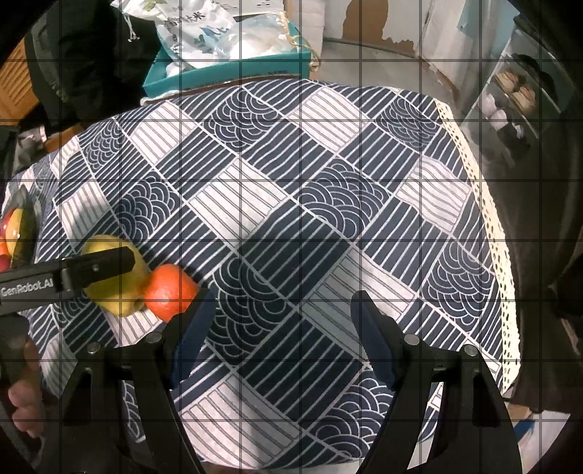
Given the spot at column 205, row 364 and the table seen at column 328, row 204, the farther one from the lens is the table seen at column 328, row 204.
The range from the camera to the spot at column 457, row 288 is 6.3 inches.
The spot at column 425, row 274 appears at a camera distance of 6.8 inches.
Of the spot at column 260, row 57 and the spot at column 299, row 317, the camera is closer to the spot at column 299, row 317.
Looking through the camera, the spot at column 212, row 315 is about 4.3 inches away.
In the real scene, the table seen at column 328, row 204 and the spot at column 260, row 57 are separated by 13.5 inches, point to point.
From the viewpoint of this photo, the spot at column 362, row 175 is 8.5 inches away.
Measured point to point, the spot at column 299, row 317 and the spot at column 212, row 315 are 3.3 inches apart.
